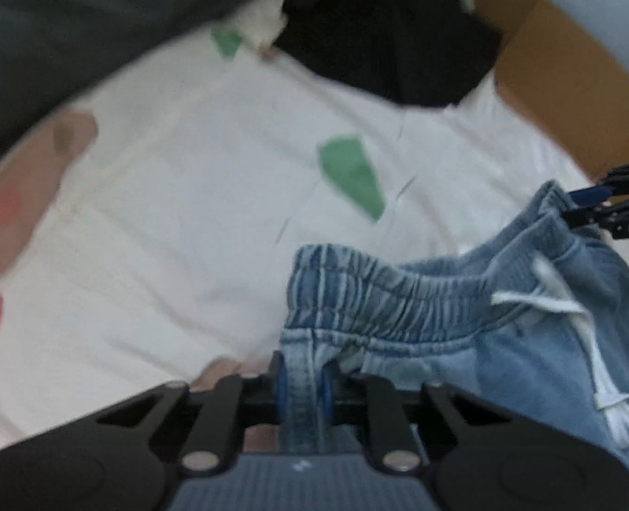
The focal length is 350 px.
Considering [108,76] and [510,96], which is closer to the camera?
[108,76]

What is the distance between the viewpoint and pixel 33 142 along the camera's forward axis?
0.667 ft

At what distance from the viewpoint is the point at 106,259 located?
0.185 meters

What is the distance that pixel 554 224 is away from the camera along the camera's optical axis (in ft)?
0.635

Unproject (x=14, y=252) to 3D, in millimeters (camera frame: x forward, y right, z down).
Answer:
(167, -201, -6)

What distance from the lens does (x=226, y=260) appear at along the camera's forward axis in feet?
0.672

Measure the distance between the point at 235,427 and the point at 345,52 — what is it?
0.342 metres

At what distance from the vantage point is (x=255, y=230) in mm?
218

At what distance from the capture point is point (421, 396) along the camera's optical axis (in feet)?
0.322

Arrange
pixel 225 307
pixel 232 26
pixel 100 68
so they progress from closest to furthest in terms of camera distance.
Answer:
pixel 225 307 → pixel 100 68 → pixel 232 26

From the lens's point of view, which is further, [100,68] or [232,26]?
[232,26]

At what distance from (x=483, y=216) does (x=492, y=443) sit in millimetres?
262

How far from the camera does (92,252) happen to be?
0.605ft

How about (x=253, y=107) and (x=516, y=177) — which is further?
(x=516, y=177)

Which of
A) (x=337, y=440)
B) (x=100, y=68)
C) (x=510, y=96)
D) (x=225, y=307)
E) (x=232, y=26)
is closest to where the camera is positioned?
(x=337, y=440)

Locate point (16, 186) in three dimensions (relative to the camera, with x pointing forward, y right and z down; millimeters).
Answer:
(185, -224, -57)

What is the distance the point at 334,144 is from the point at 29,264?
0.796ft

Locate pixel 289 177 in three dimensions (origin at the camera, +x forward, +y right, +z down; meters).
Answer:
(0.243, -0.018, -0.056)

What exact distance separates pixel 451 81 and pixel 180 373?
38.2 centimetres

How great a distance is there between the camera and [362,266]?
6.28 inches

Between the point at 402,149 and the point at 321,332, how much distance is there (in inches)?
7.86

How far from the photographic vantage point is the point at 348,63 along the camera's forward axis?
30.7cm
